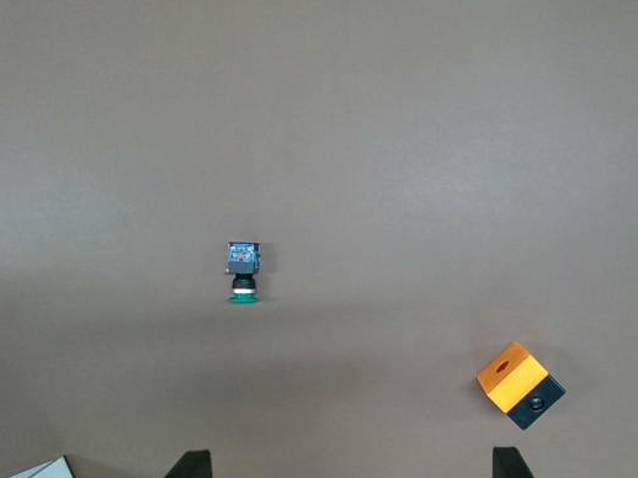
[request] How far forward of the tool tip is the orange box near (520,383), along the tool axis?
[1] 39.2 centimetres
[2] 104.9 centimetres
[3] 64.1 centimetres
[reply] [1] 39.2 centimetres
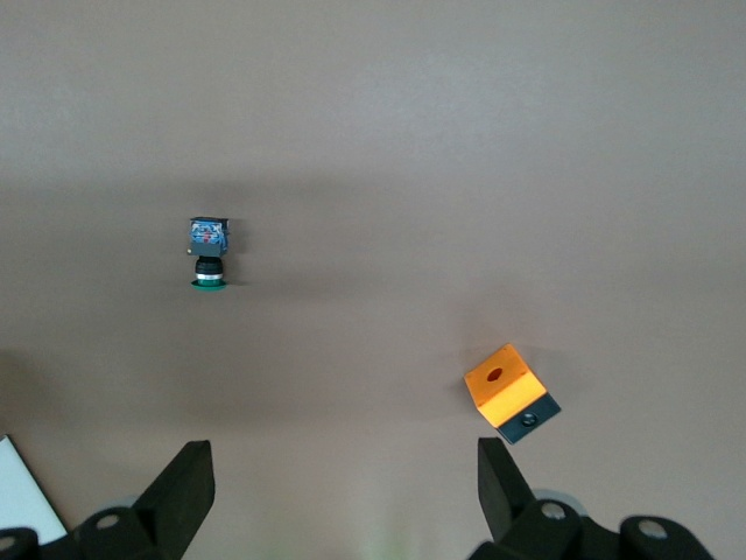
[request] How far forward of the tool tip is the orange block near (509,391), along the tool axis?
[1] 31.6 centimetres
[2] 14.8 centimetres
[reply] [1] 31.6 centimetres
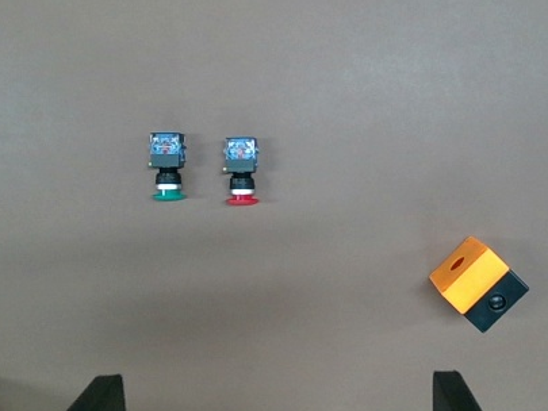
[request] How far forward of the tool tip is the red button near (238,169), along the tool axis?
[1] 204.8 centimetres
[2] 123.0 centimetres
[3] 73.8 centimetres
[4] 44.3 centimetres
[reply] [4] 44.3 centimetres
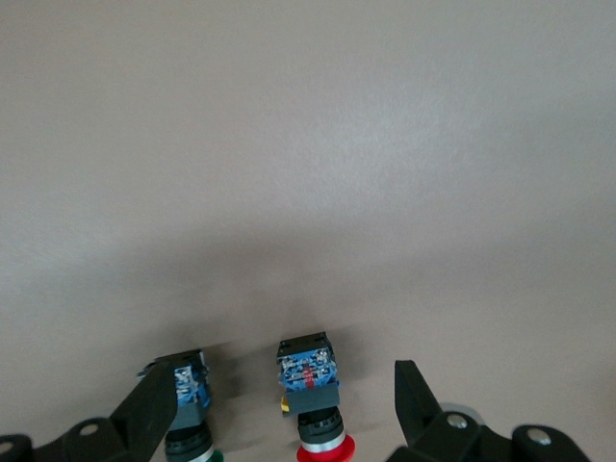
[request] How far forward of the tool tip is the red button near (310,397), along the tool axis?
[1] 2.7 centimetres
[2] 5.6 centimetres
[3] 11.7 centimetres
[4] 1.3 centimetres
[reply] [2] 5.6 centimetres
